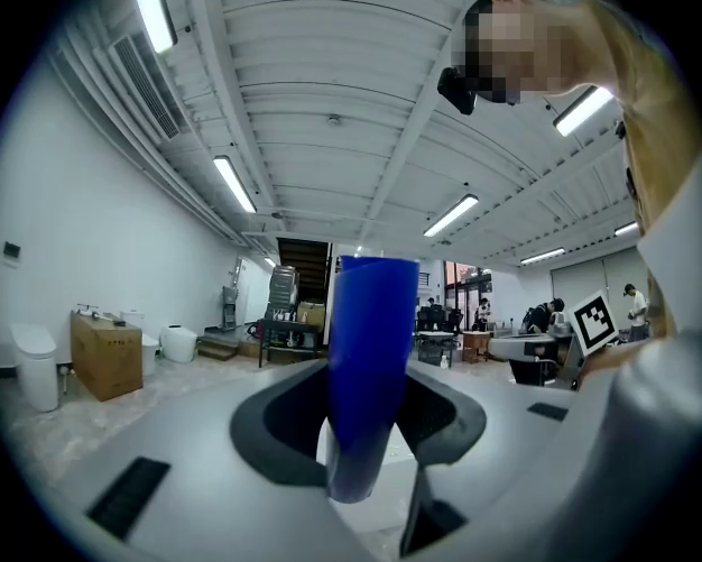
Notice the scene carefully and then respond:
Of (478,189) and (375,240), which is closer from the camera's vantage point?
(478,189)

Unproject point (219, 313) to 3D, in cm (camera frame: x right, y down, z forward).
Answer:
(-331.1, 82.9, 361.4)

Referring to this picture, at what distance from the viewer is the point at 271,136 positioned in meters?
1.437

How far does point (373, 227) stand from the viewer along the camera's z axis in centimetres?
341.1

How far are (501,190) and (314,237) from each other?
136.59 inches

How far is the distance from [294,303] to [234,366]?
1735 millimetres

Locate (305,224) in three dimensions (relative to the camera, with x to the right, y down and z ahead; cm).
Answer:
(-98.5, -121.3, 349.2)

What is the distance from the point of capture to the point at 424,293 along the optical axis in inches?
225.58

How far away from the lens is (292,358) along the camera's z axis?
3086 millimetres

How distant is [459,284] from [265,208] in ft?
21.079

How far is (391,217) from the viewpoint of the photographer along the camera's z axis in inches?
116.85

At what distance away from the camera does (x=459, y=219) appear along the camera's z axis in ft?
8.798

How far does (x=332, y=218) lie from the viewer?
3186 mm

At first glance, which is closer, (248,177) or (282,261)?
(248,177)

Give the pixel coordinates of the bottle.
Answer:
(370, 369)

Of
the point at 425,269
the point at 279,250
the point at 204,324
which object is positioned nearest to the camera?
the point at 204,324

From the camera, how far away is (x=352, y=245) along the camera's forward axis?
12.259 ft

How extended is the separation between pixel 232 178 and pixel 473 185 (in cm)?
315.4
